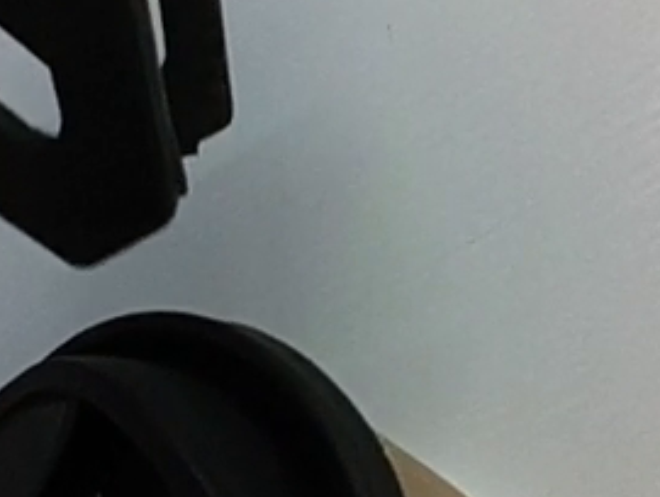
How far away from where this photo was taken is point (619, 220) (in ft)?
0.635

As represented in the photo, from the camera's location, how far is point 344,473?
0.097m

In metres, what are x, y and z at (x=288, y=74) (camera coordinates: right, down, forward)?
(-0.013, -0.056, 0.265)

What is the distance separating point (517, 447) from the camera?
187mm

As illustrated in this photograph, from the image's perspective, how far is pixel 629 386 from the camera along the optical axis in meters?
0.179

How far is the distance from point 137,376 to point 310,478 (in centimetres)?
2.6

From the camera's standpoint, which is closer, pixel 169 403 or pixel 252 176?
pixel 169 403

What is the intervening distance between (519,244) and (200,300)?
0.099 metres

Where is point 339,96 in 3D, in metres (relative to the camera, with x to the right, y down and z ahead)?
(0.003, -0.046, 0.250)

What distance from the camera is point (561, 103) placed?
0.212 m

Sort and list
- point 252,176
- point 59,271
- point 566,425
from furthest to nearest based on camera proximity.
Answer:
point 59,271
point 252,176
point 566,425

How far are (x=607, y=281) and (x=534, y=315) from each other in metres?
0.020

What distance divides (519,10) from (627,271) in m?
0.086

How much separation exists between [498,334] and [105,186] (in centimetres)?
12.9

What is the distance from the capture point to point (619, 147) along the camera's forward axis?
0.655 feet

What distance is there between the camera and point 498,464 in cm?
18.7

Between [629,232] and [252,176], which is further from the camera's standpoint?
[252,176]

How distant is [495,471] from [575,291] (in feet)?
0.153

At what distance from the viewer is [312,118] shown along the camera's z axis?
252mm

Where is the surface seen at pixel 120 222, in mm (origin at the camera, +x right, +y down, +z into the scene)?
(-24, -3, 95)

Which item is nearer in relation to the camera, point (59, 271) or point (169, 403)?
point (169, 403)

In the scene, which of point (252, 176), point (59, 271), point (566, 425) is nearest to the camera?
point (566, 425)

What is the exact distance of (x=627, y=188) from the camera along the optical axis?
19.5 cm
